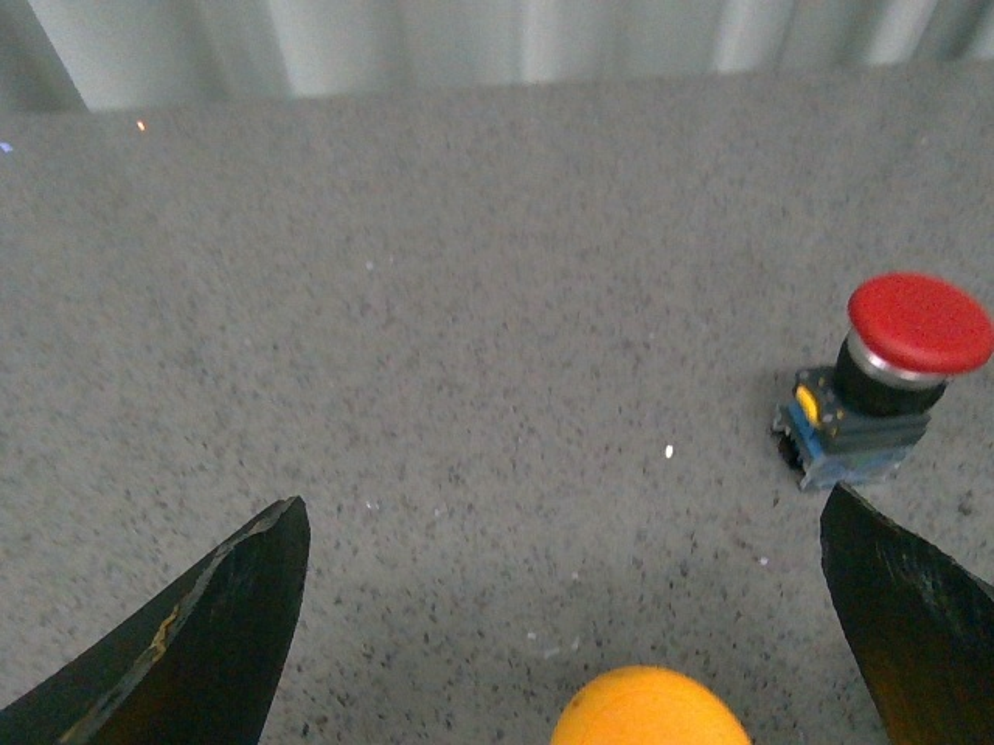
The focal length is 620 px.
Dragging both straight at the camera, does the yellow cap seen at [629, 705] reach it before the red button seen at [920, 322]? yes
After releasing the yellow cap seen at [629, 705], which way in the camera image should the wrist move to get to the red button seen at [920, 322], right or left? right
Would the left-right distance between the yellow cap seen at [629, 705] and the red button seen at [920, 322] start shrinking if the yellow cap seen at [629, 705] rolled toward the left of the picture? no
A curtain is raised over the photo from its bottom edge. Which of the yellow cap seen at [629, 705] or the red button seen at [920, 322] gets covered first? the yellow cap
